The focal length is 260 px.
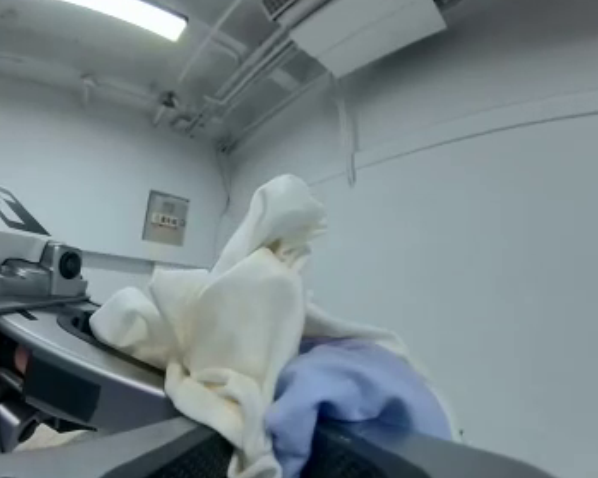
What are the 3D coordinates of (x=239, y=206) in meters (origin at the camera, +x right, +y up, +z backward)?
(-0.668, 0.377, -2.879)

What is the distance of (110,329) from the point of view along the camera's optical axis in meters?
0.087

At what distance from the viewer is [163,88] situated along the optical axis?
225.5 centimetres

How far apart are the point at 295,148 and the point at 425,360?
1.984 m

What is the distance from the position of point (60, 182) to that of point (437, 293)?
3.124 m

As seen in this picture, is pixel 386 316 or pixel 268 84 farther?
pixel 268 84

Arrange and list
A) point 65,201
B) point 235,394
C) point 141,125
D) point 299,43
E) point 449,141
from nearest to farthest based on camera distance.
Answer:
point 235,394 < point 449,141 < point 299,43 < point 65,201 < point 141,125

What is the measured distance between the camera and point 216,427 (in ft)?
0.230

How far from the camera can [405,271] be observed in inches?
55.97

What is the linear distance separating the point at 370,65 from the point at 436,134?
91.1cm

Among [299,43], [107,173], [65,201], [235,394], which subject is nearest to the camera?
[235,394]

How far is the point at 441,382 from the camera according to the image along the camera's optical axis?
1107 millimetres

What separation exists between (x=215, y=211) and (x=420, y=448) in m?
3.159

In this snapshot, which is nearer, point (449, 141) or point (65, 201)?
point (449, 141)

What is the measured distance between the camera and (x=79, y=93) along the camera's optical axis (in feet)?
6.638

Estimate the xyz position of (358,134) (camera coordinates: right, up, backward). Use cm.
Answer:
(44.7, 77.9, -189.7)

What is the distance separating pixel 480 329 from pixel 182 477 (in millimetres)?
1394

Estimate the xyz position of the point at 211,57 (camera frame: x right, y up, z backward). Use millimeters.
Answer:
(-755, 1709, -2128)

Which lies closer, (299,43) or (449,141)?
(449,141)

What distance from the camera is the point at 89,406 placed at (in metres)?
0.065

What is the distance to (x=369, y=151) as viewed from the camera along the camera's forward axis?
1.791 meters

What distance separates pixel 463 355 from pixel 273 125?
2605mm

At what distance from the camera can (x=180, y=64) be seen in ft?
7.070
